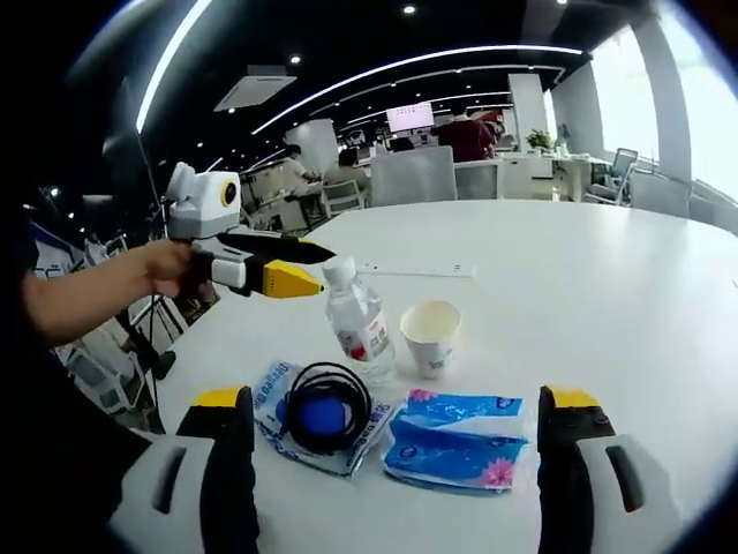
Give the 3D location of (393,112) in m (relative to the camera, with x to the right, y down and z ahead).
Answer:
(0.057, -2.275, 2.726)

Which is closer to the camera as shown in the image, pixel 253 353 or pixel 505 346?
pixel 505 346

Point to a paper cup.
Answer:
(430,337)

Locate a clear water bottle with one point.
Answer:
(360, 329)

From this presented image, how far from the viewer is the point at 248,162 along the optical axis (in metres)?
4.91

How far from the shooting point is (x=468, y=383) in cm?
28.2

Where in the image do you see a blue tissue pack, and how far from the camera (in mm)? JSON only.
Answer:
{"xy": [450, 439], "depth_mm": 189}

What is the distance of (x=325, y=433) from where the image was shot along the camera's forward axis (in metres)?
0.25

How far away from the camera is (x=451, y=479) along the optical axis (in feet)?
0.55

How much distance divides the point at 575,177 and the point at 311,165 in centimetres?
506.1

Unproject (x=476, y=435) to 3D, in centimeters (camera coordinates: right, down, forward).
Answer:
(8.0, 14.2, 17.9)

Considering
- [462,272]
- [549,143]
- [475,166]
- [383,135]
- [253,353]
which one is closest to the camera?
[253,353]

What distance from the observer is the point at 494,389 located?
0.26 m

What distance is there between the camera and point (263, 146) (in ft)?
15.63

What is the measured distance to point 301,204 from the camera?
3.59 m

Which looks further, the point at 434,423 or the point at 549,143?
the point at 549,143

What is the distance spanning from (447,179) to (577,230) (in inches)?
27.90

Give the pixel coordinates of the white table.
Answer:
[623, 313]

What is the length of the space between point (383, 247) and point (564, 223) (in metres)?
0.59

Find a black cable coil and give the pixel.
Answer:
[323,404]

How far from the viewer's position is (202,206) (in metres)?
0.16

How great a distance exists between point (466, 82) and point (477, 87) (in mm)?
329
